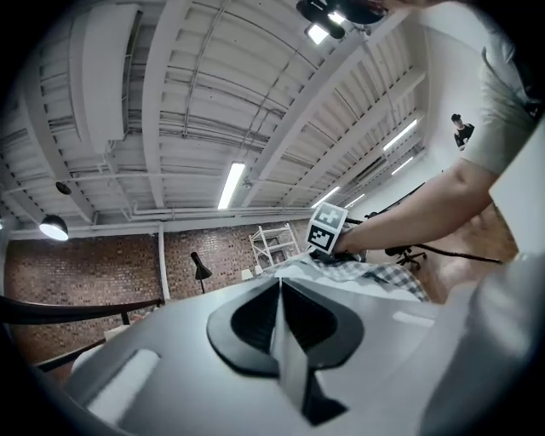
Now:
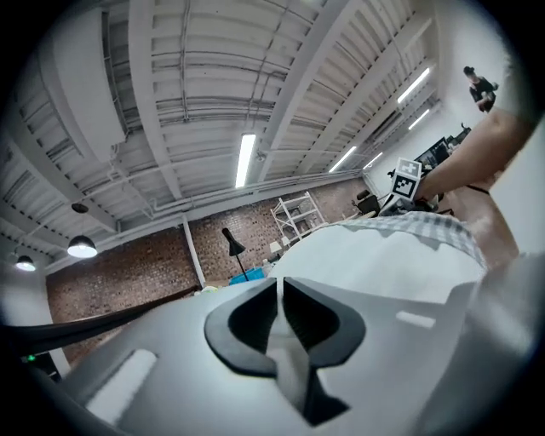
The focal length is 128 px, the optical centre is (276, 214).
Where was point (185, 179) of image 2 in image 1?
[170, 190]
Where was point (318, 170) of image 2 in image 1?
[301, 204]
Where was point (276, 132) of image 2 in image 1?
[266, 164]
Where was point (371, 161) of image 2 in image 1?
[353, 201]
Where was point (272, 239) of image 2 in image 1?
[245, 266]
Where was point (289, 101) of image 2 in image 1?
[282, 138]
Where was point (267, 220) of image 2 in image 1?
[244, 246]
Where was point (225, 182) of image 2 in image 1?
[208, 201]
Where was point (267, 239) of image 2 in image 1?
[241, 265]
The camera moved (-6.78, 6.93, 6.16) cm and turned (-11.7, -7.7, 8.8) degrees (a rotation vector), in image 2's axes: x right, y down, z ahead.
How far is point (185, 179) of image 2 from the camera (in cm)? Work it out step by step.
In image 1: (170, 190)
Lens distortion: too large to triangulate
Depth ≈ 225.9 cm
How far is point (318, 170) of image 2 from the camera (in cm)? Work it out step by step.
In image 1: (301, 204)
Lens distortion: small
Corrected for the turn = (301, 204) rotated by (11.7, 7.7, -8.8) degrees = (317, 171)
Parallax in x = 317 − 318 = -1 px, too small to triangulate
Depth ≈ 457.4 cm
